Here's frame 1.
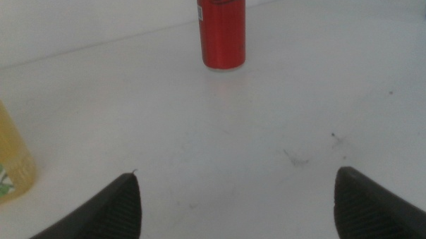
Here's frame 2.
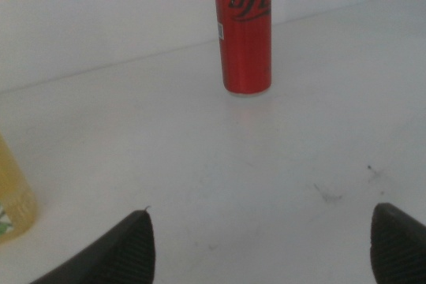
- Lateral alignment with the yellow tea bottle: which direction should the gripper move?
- left
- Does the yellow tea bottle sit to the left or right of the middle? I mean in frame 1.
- left
